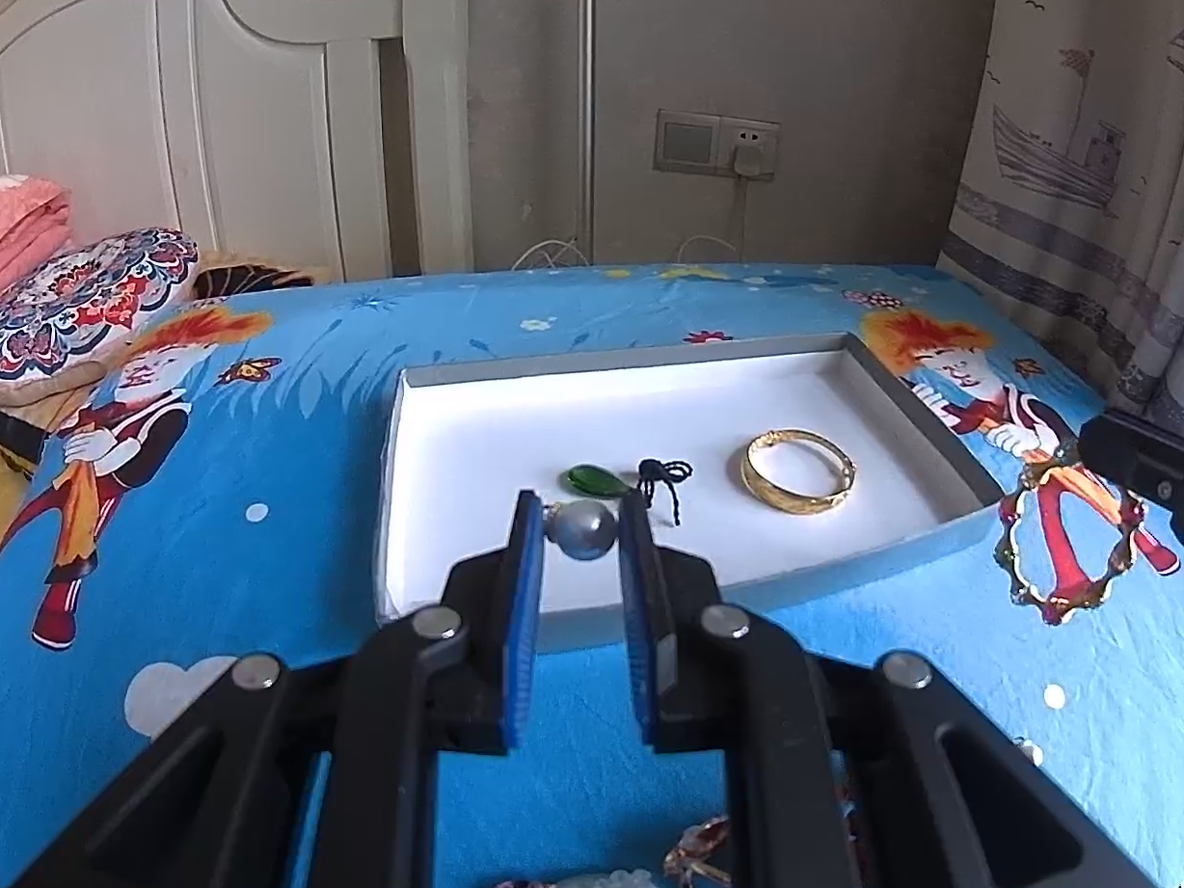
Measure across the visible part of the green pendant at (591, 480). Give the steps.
Real size ≈ 3.5 cm
Edges: (560, 476), (631, 486)
Size in pixels = sqrt((631 - 560)^2 + (486 - 476)^2) = 72 px
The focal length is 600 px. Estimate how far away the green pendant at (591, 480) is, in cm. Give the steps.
Depth = focal length * real size / size in pixels = 600 * 3.5 / 72 = 29.2 cm
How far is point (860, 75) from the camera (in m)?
0.719
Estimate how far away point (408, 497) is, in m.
0.272
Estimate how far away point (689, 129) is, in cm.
78.5
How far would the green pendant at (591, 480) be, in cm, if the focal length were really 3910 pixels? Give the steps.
Depth = focal length * real size / size in pixels = 3910 * 3.5 / 72 = 190.1 cm
